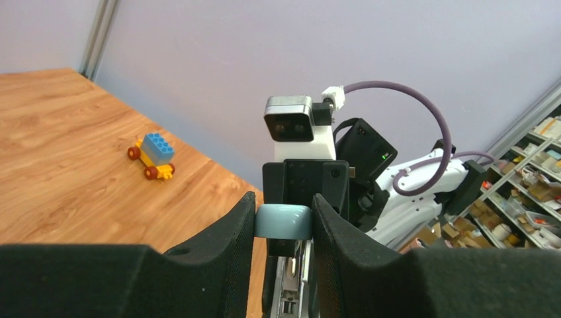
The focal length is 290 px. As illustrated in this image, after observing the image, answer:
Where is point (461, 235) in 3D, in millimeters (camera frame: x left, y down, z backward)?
(-2657, 1110, -4278)

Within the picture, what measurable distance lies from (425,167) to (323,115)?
27.5cm

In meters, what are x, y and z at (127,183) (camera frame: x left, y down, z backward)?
(0.314, 0.042, -0.563)

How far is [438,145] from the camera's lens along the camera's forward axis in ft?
1.67

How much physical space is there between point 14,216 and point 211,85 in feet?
1.67

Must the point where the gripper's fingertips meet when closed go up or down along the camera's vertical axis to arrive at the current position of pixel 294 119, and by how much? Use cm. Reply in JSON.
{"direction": "up", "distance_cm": 5.5}

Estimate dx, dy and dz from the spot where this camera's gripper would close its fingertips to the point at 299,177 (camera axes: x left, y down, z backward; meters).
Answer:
(-0.013, -0.004, -0.115)

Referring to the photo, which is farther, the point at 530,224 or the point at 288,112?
the point at 530,224

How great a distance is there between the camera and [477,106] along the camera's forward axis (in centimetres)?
70.5

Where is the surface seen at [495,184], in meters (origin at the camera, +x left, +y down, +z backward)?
(-3.405, 0.366, -4.591)

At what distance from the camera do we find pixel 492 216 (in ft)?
14.24

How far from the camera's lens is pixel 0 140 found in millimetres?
477

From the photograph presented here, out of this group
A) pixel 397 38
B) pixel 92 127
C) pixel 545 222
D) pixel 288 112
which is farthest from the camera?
pixel 545 222

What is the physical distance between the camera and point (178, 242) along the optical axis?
526mm

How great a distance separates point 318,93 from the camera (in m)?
0.75

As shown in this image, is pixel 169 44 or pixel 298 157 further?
pixel 169 44

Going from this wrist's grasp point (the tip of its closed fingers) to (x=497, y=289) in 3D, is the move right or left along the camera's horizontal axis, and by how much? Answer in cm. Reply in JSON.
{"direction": "right", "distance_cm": 2.4}

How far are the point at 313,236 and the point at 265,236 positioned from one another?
1.5cm

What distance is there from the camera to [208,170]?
75.1 centimetres

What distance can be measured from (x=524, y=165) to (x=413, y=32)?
16.178 feet

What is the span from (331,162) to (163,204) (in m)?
0.44

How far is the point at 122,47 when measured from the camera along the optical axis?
77.6 cm

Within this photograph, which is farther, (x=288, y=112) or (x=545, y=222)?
(x=545, y=222)

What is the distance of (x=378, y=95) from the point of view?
0.73 m

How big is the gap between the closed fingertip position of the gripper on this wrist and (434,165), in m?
0.39

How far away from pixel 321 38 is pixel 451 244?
177.56 inches

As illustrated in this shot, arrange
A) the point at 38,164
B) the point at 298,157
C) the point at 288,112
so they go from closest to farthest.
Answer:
the point at 288,112 < the point at 298,157 < the point at 38,164
